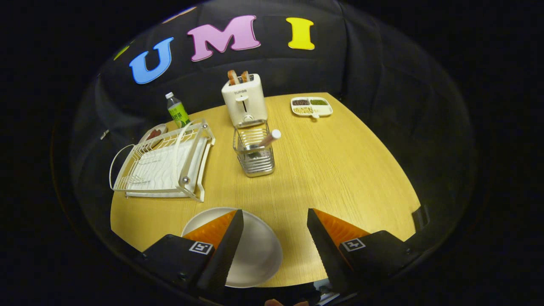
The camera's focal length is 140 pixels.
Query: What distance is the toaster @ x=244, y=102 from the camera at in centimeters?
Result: Approximately 35.8 cm
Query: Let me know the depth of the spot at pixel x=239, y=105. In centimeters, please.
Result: Approximately 36.4 cm
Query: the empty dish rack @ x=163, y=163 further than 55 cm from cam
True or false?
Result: False
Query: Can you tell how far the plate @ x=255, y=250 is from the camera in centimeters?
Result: Approximately 17.8 cm
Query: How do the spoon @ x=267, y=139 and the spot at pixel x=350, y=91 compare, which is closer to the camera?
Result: The spoon @ x=267, y=139
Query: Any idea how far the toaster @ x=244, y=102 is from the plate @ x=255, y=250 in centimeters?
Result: Approximately 40.2 cm
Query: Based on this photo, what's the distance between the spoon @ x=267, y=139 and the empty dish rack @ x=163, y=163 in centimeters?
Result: Approximately 40.1 cm
